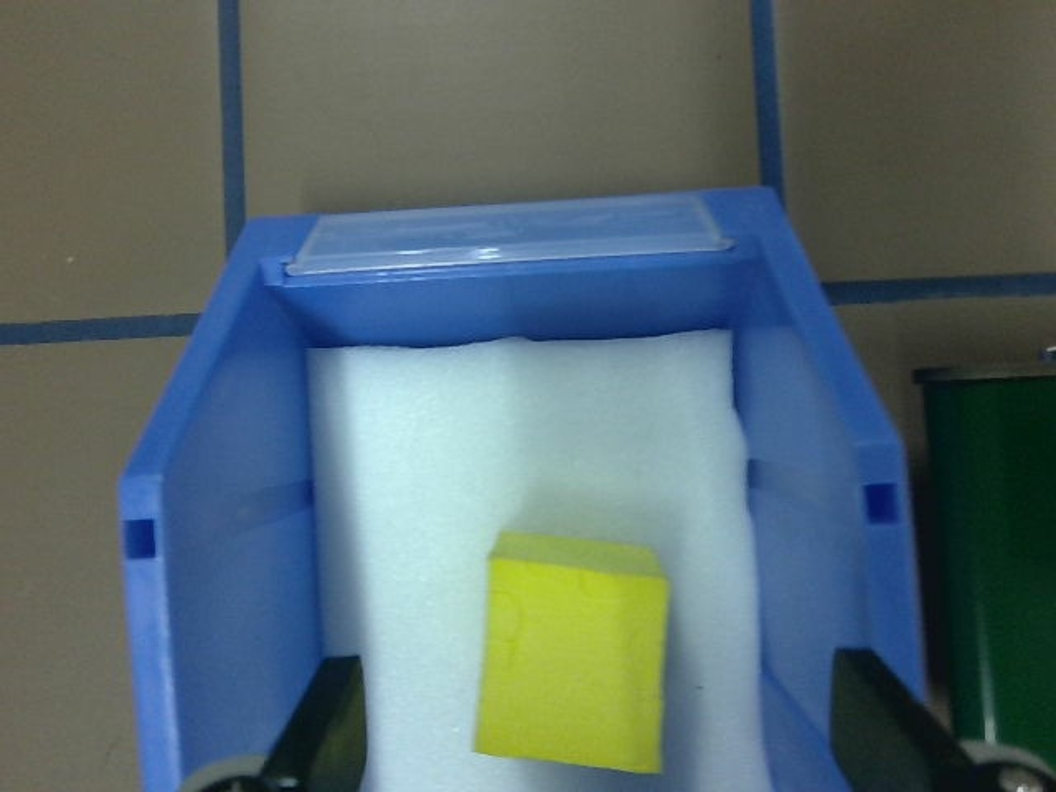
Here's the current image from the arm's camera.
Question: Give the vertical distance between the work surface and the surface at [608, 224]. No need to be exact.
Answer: approx. 6 centimeters

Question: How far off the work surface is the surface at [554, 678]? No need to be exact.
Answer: approx. 9 centimeters

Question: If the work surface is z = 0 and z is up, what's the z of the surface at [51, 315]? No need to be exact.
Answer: approx. 0 centimeters

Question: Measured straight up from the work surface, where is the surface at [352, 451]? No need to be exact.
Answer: approx. 3 centimeters

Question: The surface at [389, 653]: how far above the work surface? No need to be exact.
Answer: approx. 3 centimeters

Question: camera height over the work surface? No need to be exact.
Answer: approx. 33 centimeters

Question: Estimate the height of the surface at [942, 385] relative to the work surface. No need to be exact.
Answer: approx. 6 centimeters

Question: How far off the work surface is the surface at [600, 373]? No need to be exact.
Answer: approx. 3 centimeters

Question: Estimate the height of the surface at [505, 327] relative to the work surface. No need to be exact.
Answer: approx. 3 centimeters

